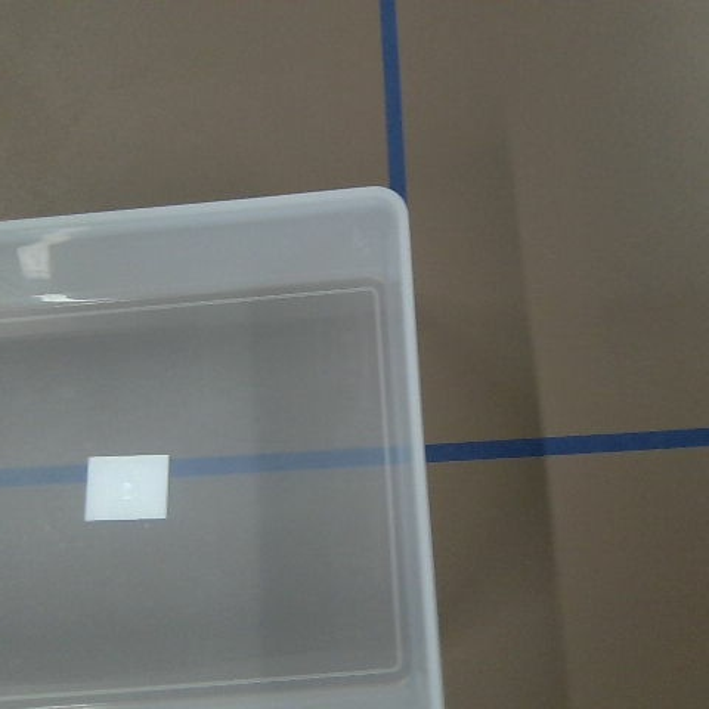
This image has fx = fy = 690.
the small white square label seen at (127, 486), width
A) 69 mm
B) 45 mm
B
